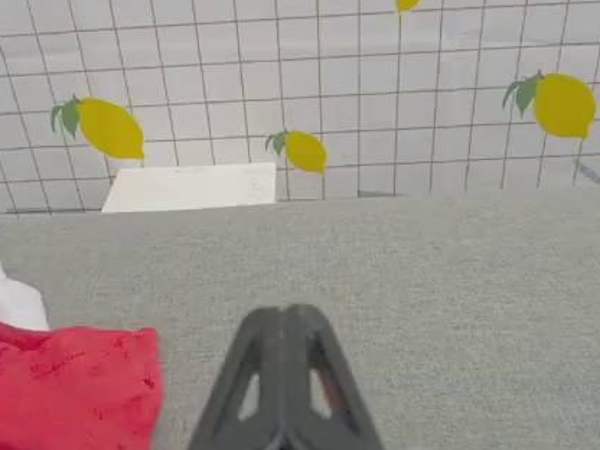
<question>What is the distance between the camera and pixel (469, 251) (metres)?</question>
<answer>0.378m or so.</answer>
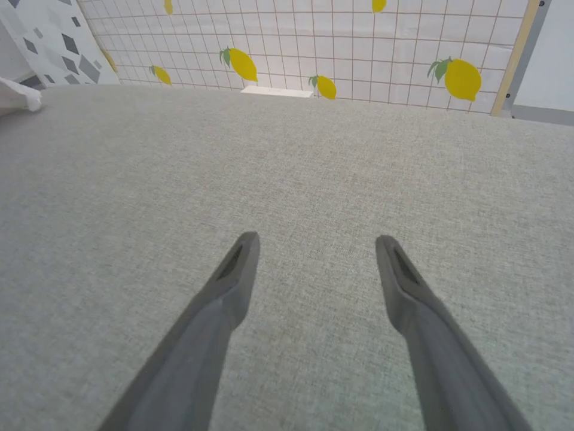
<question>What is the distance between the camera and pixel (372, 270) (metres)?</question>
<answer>0.142m or so.</answer>
